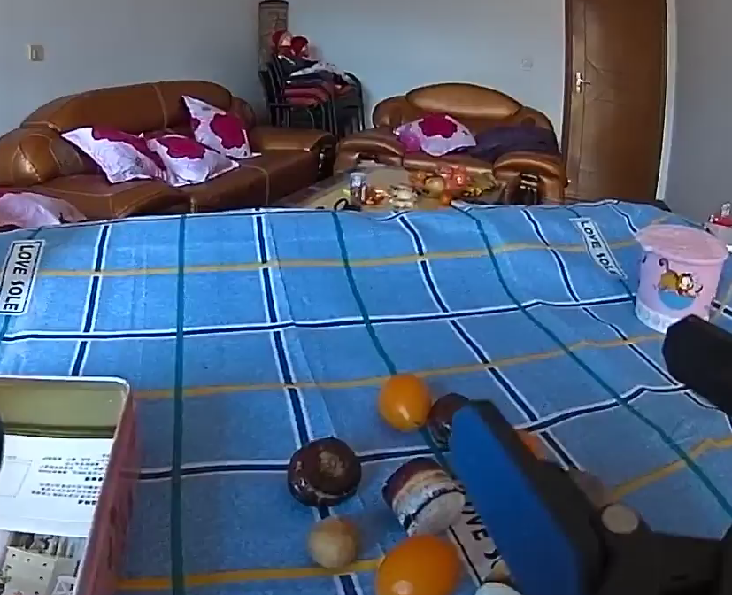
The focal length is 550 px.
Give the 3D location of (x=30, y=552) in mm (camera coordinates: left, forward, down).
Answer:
(154, 208, 132)

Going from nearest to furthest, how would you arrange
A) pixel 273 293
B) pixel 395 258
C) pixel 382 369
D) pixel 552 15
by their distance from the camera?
pixel 382 369
pixel 273 293
pixel 395 258
pixel 552 15

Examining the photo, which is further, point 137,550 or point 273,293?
point 273,293

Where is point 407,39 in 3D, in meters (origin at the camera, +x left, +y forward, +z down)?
(-0.427, 4.062, -2.058)

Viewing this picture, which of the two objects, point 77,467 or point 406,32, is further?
point 406,32

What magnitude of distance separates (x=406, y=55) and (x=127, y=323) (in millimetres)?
4224

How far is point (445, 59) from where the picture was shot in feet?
13.29

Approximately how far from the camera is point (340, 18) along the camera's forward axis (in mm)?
4123

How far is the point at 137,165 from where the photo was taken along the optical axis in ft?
7.10

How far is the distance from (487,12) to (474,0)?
0.453 ft

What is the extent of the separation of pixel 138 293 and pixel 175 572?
0.28 metres

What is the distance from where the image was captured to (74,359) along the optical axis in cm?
36.7

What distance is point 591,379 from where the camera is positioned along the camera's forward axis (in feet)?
1.31

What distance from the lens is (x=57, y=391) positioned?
278 mm

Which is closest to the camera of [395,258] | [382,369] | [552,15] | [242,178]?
[382,369]

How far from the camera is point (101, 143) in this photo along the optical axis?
2140 millimetres

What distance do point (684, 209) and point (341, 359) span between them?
13.967 ft

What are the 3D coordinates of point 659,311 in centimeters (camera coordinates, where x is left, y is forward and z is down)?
(-29.5, 48.1, 1.9)

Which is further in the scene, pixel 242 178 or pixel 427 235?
pixel 242 178

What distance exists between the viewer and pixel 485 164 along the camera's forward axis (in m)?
3.25

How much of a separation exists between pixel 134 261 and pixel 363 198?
152.4 centimetres

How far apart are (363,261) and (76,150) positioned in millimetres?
2175

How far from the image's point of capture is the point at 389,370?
403mm
